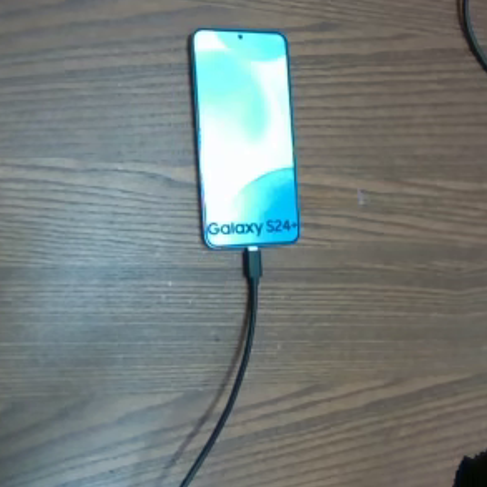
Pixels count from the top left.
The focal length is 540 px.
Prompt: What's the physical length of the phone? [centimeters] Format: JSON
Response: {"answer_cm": 15.7}

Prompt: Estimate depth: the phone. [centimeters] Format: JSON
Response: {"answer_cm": 39.3}

